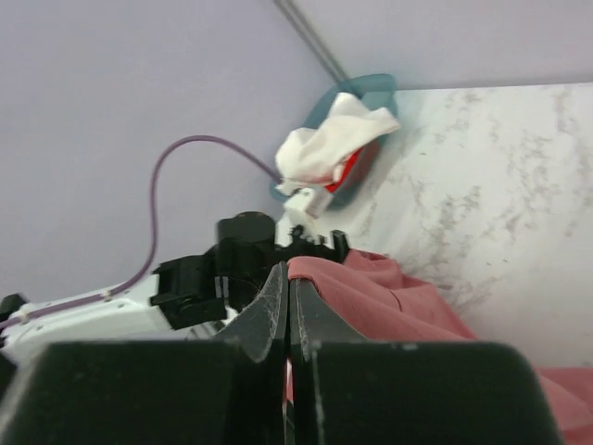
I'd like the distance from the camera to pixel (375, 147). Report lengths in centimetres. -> That's 80.5 cm.
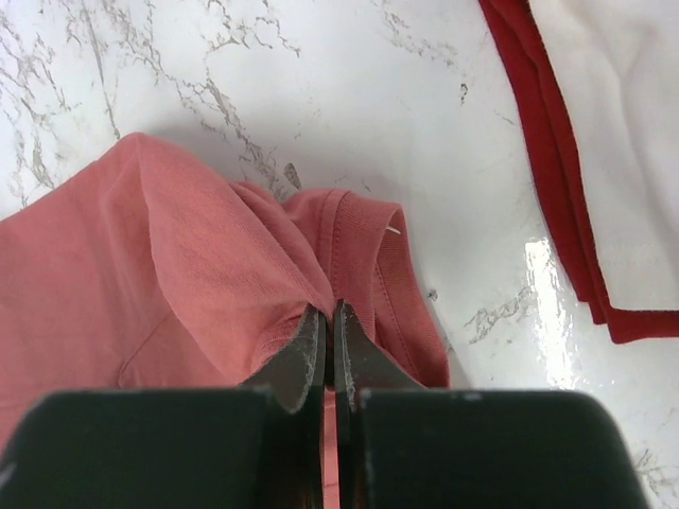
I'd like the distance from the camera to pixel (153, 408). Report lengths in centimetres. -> That's 3.3 cm.
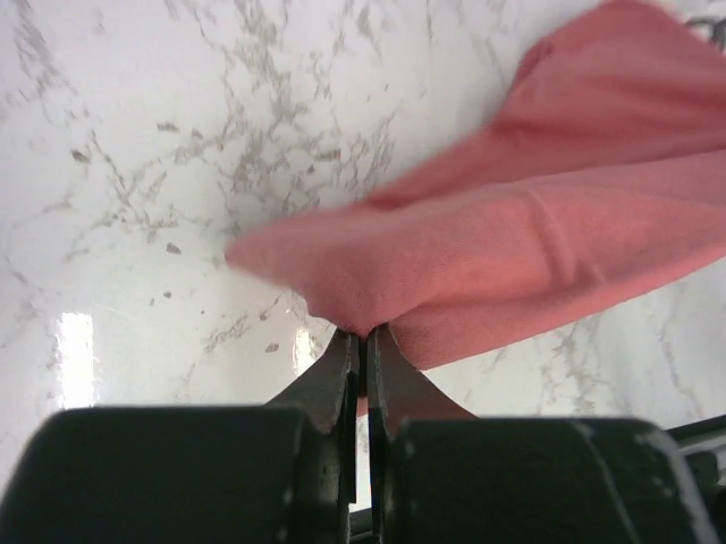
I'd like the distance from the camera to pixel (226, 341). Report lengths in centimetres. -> That's 33.2 cm.
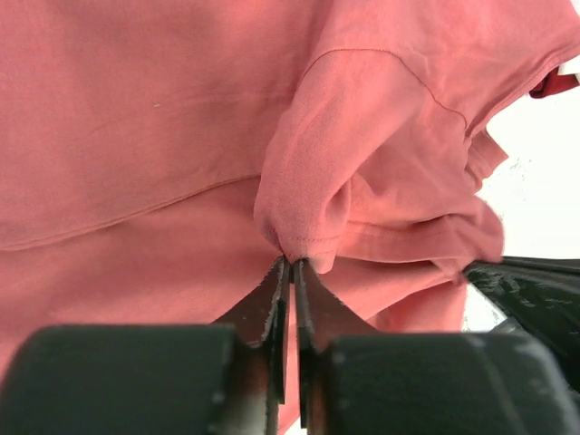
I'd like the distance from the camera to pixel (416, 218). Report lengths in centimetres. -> That's 19.2 cm.
